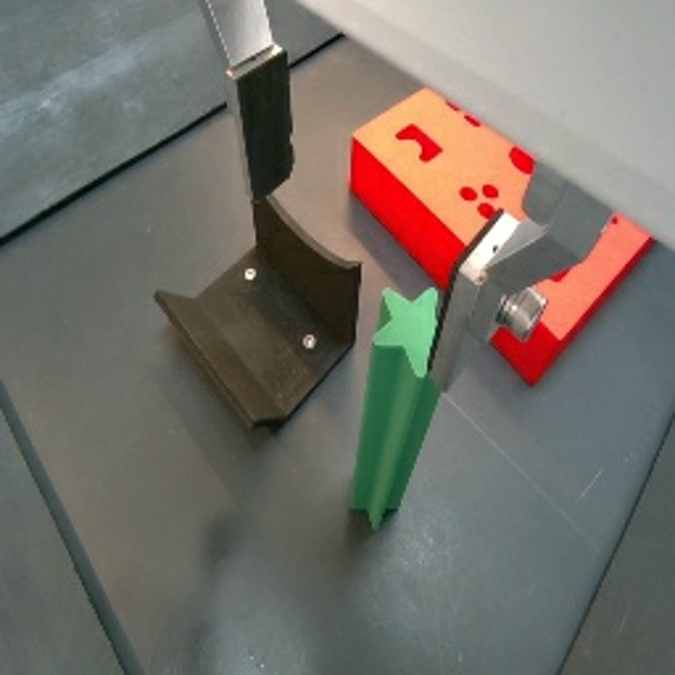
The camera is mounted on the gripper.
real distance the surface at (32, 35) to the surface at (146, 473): 349 mm.
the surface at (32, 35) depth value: 397 mm.
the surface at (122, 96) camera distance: 434 mm.
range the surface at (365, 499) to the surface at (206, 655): 119 mm.
